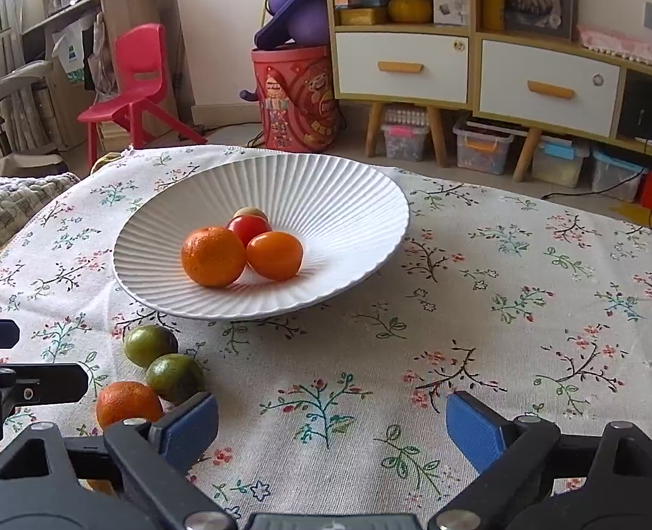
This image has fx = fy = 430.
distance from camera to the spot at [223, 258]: 0.26 metres
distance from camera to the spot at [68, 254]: 0.35 metres
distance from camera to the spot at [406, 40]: 0.97 metres
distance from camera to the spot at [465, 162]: 1.15 metres
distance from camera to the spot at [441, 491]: 0.17 metres
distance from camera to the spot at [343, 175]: 0.35 metres
